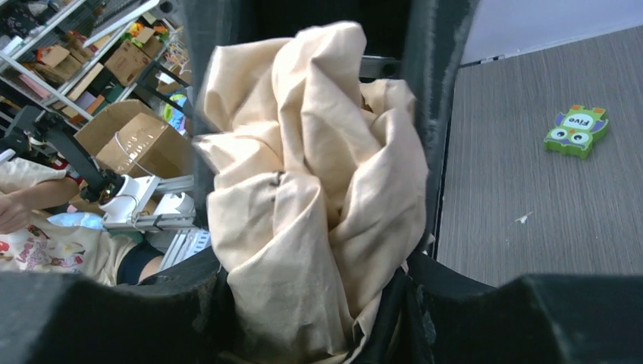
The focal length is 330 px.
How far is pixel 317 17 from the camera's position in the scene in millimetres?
129

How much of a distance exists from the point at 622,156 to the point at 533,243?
5.93 inches

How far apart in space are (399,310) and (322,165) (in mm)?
39

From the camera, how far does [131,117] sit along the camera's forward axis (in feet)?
3.832

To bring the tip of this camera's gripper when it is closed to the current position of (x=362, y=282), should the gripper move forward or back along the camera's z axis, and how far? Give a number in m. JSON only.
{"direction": "back", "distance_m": 0.071}

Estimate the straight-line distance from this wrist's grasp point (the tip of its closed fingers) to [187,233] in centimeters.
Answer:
68.7

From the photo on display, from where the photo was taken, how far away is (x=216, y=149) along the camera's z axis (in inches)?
3.17

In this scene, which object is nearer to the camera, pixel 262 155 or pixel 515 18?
pixel 262 155

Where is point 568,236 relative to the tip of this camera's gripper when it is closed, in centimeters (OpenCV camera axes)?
(28.1, 4.4, 21.8)

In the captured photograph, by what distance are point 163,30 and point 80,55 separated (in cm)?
99.1

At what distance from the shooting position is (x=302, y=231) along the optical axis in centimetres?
6.8

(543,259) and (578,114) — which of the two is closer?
(543,259)

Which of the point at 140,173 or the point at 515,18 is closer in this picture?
the point at 515,18

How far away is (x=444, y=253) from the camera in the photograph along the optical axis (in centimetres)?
42.9

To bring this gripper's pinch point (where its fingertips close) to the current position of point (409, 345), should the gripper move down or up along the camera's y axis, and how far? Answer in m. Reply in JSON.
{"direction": "down", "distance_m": 0.019}

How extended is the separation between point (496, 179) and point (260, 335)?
0.454m

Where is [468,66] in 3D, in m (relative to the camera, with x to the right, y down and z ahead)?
(0.272, -0.218, 0.608)

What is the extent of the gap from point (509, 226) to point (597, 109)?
0.189m

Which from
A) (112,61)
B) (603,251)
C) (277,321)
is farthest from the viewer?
(112,61)

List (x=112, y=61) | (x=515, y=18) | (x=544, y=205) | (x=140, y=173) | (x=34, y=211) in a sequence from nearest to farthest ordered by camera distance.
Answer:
(x=544, y=205)
(x=515, y=18)
(x=34, y=211)
(x=140, y=173)
(x=112, y=61)

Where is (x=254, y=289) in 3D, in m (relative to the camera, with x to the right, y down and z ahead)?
(-0.015, 0.024, 0.073)

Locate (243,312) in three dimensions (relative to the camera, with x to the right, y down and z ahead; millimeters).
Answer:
(-19, 30, 76)

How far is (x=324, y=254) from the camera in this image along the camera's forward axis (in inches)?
2.80

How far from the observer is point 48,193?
0.816m

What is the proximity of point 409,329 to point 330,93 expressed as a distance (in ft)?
0.180

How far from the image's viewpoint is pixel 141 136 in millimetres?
1072

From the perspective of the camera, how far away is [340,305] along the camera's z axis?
0.076 metres
